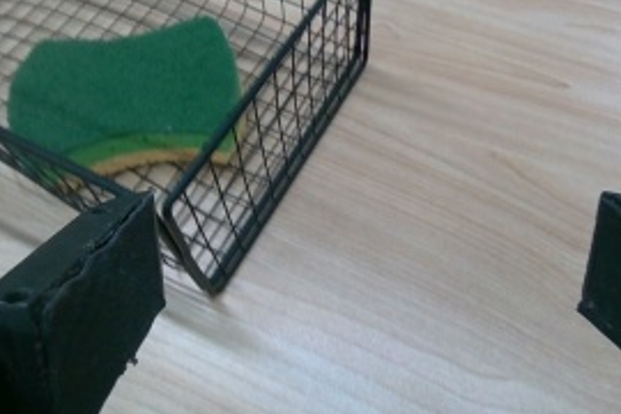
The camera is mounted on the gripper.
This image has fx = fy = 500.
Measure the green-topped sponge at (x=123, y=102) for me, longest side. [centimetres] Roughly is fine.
Around 10 cm
